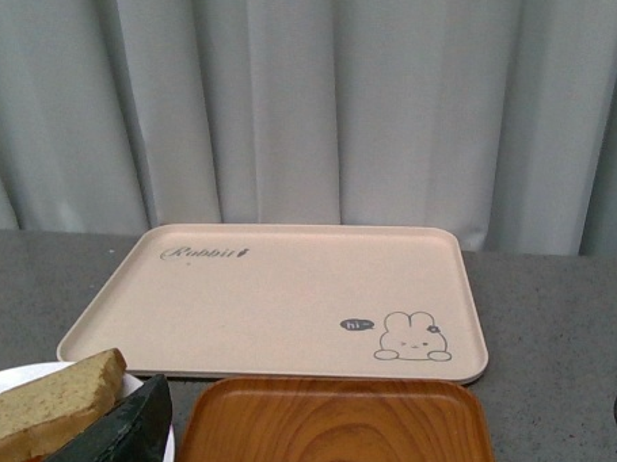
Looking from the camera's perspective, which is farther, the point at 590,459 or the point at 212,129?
the point at 212,129

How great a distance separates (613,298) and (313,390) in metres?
0.335

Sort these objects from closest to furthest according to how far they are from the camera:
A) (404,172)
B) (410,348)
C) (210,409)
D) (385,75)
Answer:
(210,409), (410,348), (385,75), (404,172)

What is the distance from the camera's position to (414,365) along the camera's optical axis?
457mm

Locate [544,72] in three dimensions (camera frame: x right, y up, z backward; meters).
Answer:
(0.241, 0.162, -0.548)

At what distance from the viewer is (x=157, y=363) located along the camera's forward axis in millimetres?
475

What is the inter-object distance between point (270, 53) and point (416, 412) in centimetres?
37.3

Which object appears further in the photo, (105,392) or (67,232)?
(67,232)

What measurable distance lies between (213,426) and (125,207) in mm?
362

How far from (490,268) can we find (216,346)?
31.2 centimetres

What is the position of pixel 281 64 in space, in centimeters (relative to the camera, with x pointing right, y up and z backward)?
(-2.7, 16.9, -56.3)

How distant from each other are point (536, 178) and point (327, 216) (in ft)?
0.797

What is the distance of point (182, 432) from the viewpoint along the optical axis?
0.408 m

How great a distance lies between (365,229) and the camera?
25.69 inches

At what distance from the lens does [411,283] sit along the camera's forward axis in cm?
56.7

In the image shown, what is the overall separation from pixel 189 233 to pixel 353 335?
0.898 ft

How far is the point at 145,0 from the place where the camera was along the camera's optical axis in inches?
21.67

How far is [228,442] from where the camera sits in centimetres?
39.2

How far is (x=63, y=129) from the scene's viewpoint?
63.9cm

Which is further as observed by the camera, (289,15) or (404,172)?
(404,172)

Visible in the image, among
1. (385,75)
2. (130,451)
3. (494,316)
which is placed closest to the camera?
(130,451)

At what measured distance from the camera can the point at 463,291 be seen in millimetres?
546

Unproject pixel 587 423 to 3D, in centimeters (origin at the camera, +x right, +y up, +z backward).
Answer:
(21.4, -14.7, -39.2)
